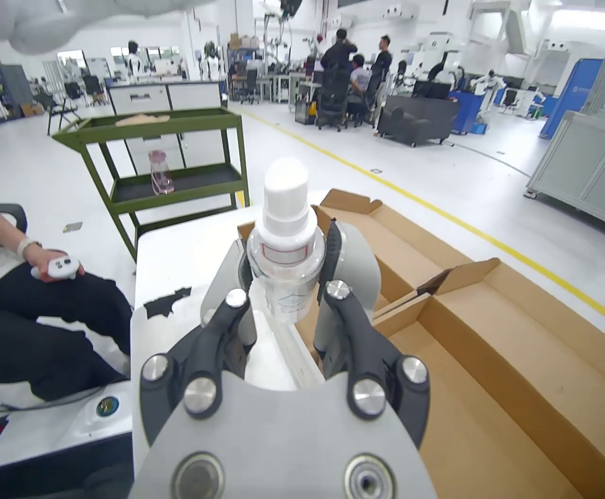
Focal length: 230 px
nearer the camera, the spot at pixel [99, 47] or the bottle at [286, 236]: the bottle at [286, 236]
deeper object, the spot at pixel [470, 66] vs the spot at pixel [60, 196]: the spot at pixel [470, 66]
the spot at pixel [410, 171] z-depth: 2.3 metres
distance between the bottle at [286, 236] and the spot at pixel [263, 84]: 6.2 metres
